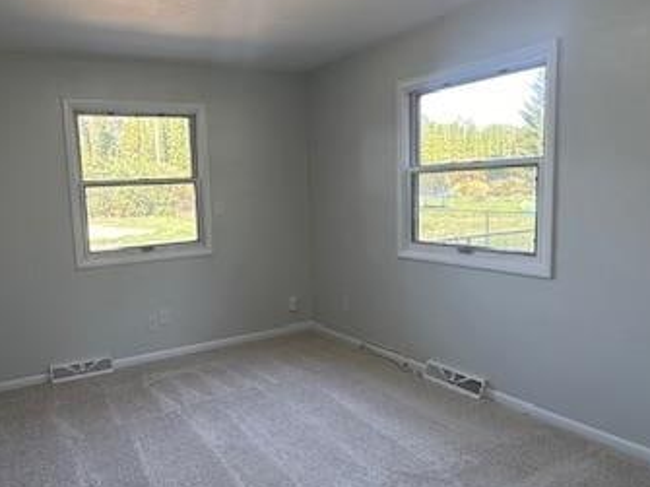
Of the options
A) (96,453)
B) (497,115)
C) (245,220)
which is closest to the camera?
(96,453)

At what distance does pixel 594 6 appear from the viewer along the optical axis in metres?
2.65

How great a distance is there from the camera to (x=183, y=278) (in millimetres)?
3973

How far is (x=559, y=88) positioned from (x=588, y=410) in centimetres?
163

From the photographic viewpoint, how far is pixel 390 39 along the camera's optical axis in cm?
367

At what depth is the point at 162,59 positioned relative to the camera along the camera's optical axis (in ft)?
12.1

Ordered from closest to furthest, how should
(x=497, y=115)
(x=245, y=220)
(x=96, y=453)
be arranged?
(x=96, y=453), (x=497, y=115), (x=245, y=220)

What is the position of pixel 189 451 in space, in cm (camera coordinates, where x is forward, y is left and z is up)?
(255, 71, -107)

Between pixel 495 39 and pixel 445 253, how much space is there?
1307mm

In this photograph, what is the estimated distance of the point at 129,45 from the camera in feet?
10.8

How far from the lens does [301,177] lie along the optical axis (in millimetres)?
4569

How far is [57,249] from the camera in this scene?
3.38 m

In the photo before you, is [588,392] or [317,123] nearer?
[588,392]

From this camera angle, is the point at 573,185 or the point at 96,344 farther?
the point at 96,344

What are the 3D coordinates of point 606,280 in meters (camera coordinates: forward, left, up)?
(2.73, -1.32, -0.18)

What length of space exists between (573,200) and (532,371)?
96 cm

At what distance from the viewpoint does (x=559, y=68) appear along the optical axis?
280 centimetres

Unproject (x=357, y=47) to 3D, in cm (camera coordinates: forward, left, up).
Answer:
(386, -20, 144)

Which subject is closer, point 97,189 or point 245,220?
point 97,189

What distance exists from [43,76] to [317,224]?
2.47 meters

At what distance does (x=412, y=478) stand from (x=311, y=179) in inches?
108

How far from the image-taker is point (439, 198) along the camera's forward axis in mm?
3611

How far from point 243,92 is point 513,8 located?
206 centimetres
